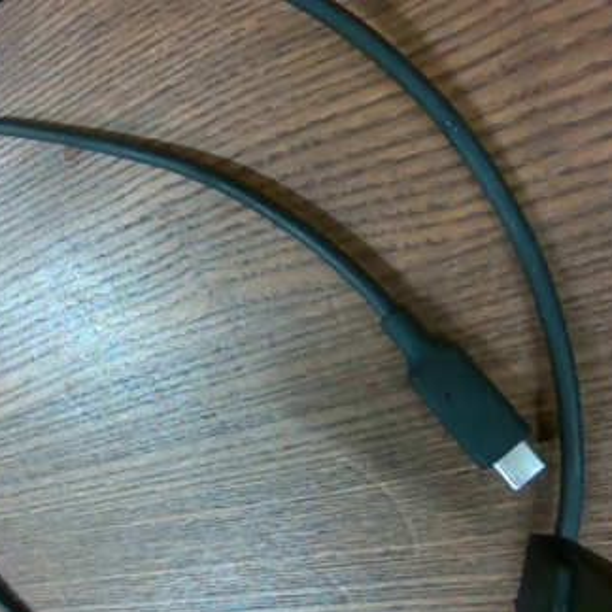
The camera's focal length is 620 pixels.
the black USB plug L/R of the gripper: Right
Camera frame vertical offset sign from the gripper's centerline for the black USB plug: Up
remaining TCP advance to the black USB plug: 3.2 cm
